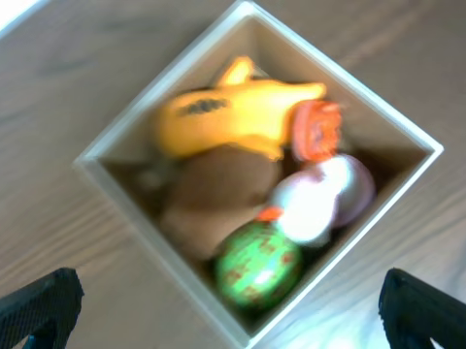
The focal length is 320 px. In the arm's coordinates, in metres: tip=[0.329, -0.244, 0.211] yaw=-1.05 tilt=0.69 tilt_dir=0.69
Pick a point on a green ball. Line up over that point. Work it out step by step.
Green ball: at (258, 264)
Where the gripper would land: (249, 263)
Offset right in the picture ≈ 0.007 m
Offset up in the picture ≈ 0.000 m
Picture right, in the arm's axes = (cos(yaw), sin(yaw)) = (cos(-1.05), sin(-1.05)) = (0.498, -0.867)
Picture up, in the arm's axes = (-sin(yaw), cos(yaw)) = (0.867, 0.498)
Move = offset right × picture right + offset up × picture up = 0.007 × (0.498, -0.867) + 0.000 × (0.867, 0.498) = (0.003, -0.006) m
Goal = tip + move = (0.329, -0.244) + (0.003, -0.006) = (0.332, -0.250) m
Length of the move = √(0.003² + (-0.006)²) = 0.007 m
Lined up to begin with (within 0.02 m)? 0.007 < 0.02, so yes
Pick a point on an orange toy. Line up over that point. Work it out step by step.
Orange toy: at (315, 131)
Where the gripper would land: (249, 263)
Offset right in the picture ≈ 0.054 m
Offset up in the picture ≈ 0.105 m
Picture right, in the arm's axes = (cos(yaw), sin(yaw)) = (cos(-1.05), sin(-1.05)) = (0.498, -0.867)
Picture up, in the arm's axes = (-sin(yaw), cos(yaw)) = (0.867, 0.498)
Move = offset right × picture right + offset up × picture up = 0.054 × (0.498, -0.867) + 0.105 × (0.867, 0.498) = (0.118, 0.005) m
Goal = tip + move = (0.329, -0.244) + (0.118, 0.005) = (0.447, -0.239) m
Length of the move = √(0.118² + 0.005²) = 0.118 m
Lined up to begin with (within 0.02 m)? 0.118 ≥ 0.02, so no
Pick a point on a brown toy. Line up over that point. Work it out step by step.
Brown toy: at (217, 194)
Where the gripper would land: (249, 263)
Offset right in the picture ≈ -0.024 m
Offset up in the picture ≈ 0.052 m
Picture right, in the arm's axes = (cos(yaw), sin(yaw)) = (cos(-1.05), sin(-1.05)) = (0.498, -0.867)
Picture up, in the arm's axes = (-sin(yaw), cos(yaw)) = (0.867, 0.498)
Move = offset right × picture right + offset up × picture up = -0.024 × (0.498, -0.867) + 0.052 × (0.867, 0.498) = (0.033, 0.047) m
Goal = tip + move = (0.329, -0.244) + (0.033, 0.047) = (0.362, -0.197) m
Length of the move = √(0.033² + 0.047²) = 0.057 m
Lined up to begin with (within 0.02 m)? 0.057 ≥ 0.02, so no
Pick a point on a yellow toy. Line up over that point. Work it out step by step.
Yellow toy: at (222, 115)
Where the gripper would land: (249, 263)
Offset right in the picture ≈ -0.022 m
Offset up in the picture ≈ 0.119 m
Picture right, in the arm's axes = (cos(yaw), sin(yaw)) = (cos(-1.05), sin(-1.05)) = (0.498, -0.867)
Picture up, in the arm's axes = (-sin(yaw), cos(yaw)) = (0.867, 0.498)
Move = offset right × picture right + offset up × picture up = -0.022 × (0.498, -0.867) + 0.119 × (0.867, 0.498) = (0.092, 0.078) m
Goal = tip + move = (0.329, -0.244) + (0.092, 0.078) = (0.421, -0.166) m
Length of the move = √(0.092² + 0.078²) = 0.121 m
Lined up to begin with (within 0.02 m)? 0.121 ≥ 0.02, so no
